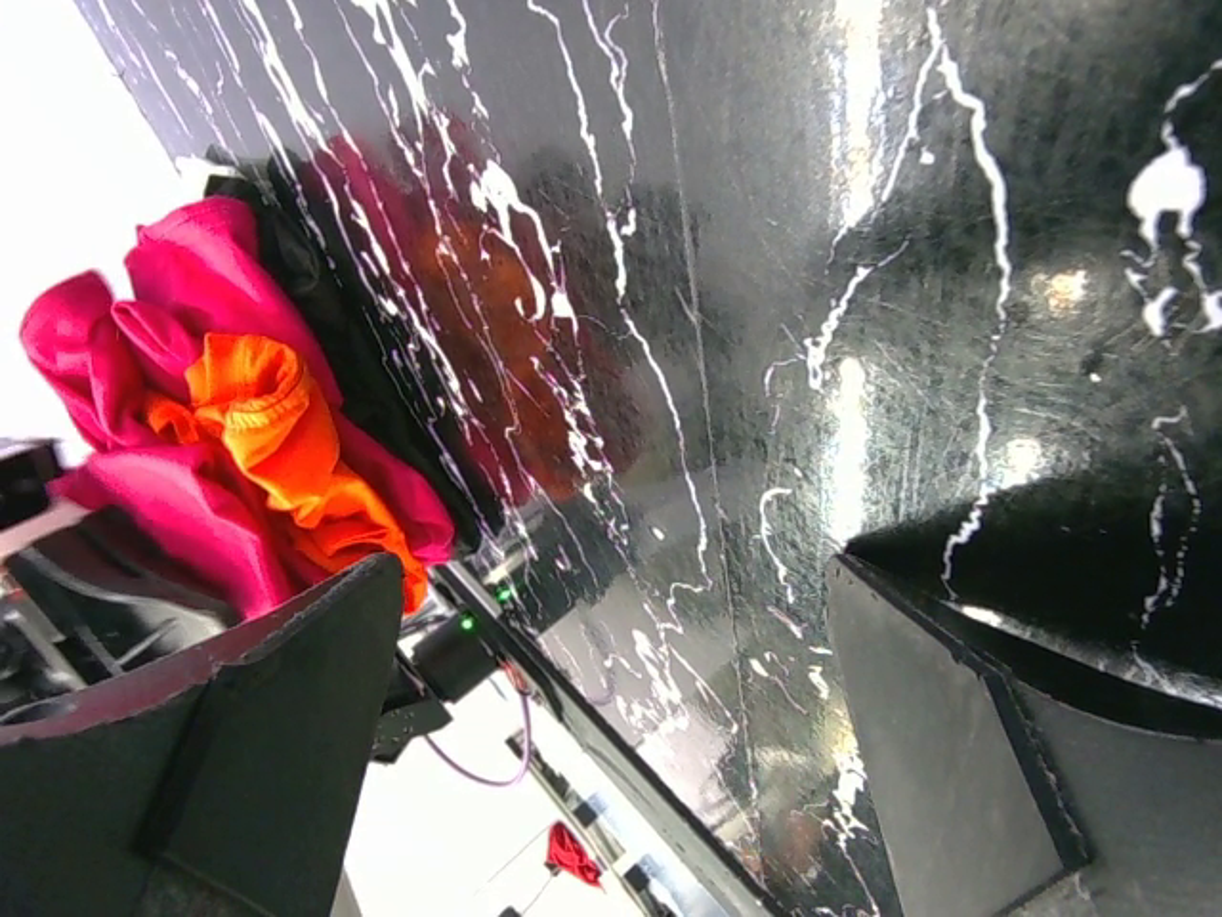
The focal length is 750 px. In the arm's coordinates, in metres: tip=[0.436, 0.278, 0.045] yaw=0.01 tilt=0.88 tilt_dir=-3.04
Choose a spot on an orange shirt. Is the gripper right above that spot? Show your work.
Orange shirt: at (268, 440)
Where the gripper would land: (734, 471)
Offset right in the picture: about -0.203 m
Offset up in the picture: about -0.129 m (as if seen from straight overhead; perspective puts the point's pixel above the landing spot)
Picture right, in the arm's axes = (cos(yaw), sin(yaw)) = (cos(0.01), sin(0.01)) = (1.000, 0.010)
Picture up, in the arm's axes = (-sin(yaw), cos(yaw)) = (-0.010, 1.000)
Move = offset right * picture right + offset up * picture up = -0.203 * (1.000, 0.010) + (-0.129) * (-0.010, 1.000) = (-0.202, -0.131) m
Target = tip + move = (0.436, 0.278) + (-0.202, -0.131) = (0.234, 0.147) m
Distance to move = sqrt((-0.202)^2 + (-0.131)^2) = 0.241 m
Lined up (within 0.02 m)? 0.241 >= 0.02, so no
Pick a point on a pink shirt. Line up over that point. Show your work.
Pink shirt: at (115, 316)
Where the gripper would land: (734, 471)
Offset right in the picture: about -0.303 m
Offset up in the picture: about -0.109 m (as if seen from straight overhead; perspective puts the point's pixel above the landing spot)
Picture right, in the arm's axes = (cos(yaw), sin(yaw)) = (cos(0.01), sin(0.01)) = (1.000, 0.010)
Picture up, in the arm's axes = (-sin(yaw), cos(yaw)) = (-0.010, 1.000)
Move = offset right * picture right + offset up * picture up = -0.303 * (1.000, 0.010) + (-0.109) * (-0.010, 1.000) = (-0.302, -0.112) m
Target = tip + move = (0.436, 0.278) + (-0.302, -0.112) = (0.134, 0.166) m
Distance to move = sqrt((-0.302)^2 + (-0.112)^2) = 0.322 m
Lined up before moving (within 0.02 m)? 0.322 >= 0.02, so no
